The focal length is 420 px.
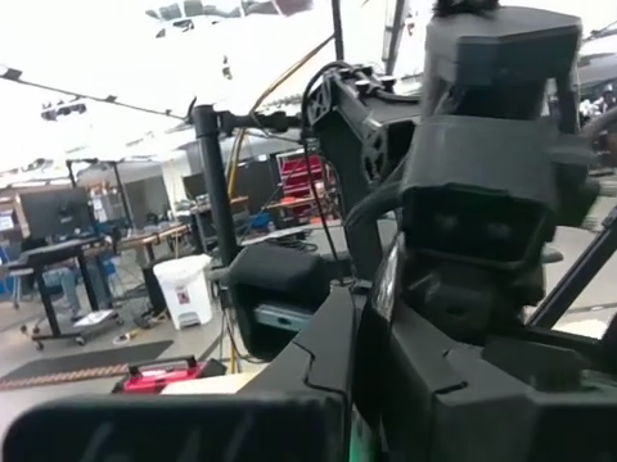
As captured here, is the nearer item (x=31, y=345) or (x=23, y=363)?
(x=23, y=363)

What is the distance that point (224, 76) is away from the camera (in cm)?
452.4

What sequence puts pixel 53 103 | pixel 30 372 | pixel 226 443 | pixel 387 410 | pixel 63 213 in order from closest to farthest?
pixel 226 443 → pixel 387 410 → pixel 30 372 → pixel 63 213 → pixel 53 103

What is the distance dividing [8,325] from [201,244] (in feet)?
7.616

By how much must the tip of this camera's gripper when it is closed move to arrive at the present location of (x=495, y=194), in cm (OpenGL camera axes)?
(4.5, 3.2, -2.0)

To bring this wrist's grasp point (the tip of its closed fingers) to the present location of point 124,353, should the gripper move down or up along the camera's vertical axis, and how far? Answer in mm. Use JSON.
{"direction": "down", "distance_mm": 984}

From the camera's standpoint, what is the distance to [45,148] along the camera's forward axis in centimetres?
502.3

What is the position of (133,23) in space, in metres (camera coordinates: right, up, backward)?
(-1.579, 1.870, -3.796)

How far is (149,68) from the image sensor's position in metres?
4.224

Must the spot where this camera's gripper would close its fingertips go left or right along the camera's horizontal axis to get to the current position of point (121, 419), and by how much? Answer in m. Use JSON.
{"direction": "left", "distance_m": 0.030}

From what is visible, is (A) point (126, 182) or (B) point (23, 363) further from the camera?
(A) point (126, 182)

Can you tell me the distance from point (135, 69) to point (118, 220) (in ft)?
5.720

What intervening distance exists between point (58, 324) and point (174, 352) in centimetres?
169.4

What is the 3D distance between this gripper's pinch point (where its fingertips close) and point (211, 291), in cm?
395.3

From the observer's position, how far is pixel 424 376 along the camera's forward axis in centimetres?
6.2

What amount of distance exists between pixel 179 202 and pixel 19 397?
2.814 m

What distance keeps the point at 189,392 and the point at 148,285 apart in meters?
3.648

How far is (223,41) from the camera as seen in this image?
4.378 m

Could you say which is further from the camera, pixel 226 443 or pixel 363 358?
pixel 363 358

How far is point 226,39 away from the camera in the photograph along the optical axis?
4.371 meters

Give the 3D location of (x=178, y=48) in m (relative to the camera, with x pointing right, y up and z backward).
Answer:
(-1.294, 1.820, -4.179)

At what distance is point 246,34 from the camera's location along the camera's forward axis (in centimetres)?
434.6

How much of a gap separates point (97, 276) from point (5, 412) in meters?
1.756

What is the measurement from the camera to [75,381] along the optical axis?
306.6 cm

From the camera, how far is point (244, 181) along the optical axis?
5.283 meters

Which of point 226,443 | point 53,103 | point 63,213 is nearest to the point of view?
point 226,443

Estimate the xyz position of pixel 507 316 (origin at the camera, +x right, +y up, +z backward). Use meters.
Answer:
(0.076, -0.033, -0.156)
